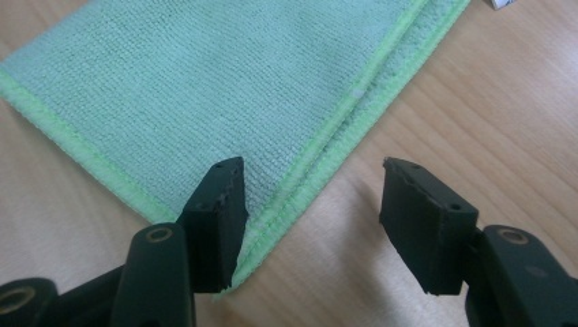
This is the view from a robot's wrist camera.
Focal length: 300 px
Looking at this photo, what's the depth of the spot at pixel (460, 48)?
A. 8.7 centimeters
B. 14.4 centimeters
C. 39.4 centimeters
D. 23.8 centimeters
B.
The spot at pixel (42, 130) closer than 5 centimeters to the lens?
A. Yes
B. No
B.
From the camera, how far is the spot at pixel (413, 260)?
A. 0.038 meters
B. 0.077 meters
B.
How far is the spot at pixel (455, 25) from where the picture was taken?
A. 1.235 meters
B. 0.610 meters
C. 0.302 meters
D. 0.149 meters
D.
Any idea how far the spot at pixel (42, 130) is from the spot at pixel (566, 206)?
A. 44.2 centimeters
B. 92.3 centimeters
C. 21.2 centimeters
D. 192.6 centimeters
C.
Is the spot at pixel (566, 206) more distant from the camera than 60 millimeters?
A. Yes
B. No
A.
